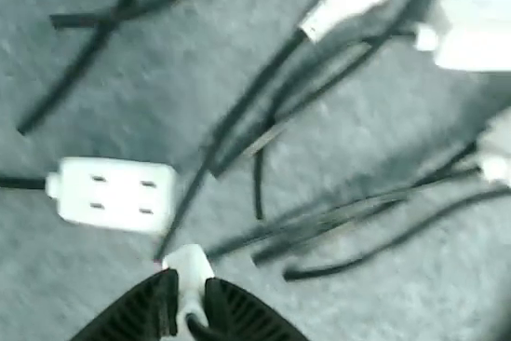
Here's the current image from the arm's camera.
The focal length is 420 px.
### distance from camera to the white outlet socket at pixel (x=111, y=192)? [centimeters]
approximately 19.3 centimeters

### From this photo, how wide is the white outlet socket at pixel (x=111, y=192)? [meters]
approximately 0.033 meters

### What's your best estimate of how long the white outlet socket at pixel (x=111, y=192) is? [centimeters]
approximately 6.2 centimeters

